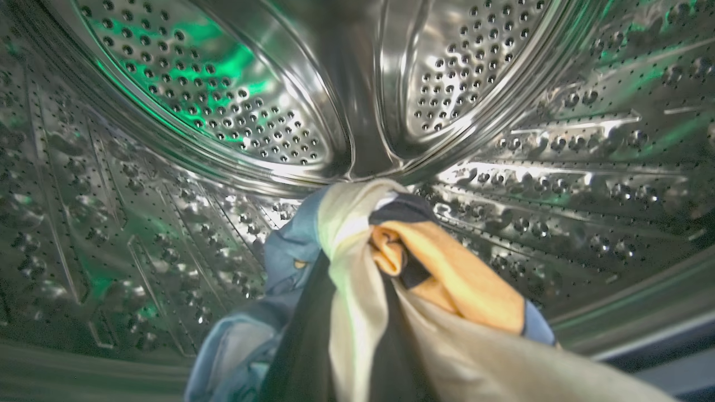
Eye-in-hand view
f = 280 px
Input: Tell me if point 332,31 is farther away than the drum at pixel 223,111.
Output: No
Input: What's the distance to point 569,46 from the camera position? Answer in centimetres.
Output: About 24.1 centimetres
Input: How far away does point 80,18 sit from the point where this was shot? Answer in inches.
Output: About 7.5 inches
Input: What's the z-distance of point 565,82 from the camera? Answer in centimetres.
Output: About 24.9 centimetres
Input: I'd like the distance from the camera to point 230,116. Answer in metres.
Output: About 0.282 metres
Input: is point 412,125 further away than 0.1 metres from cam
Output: Yes
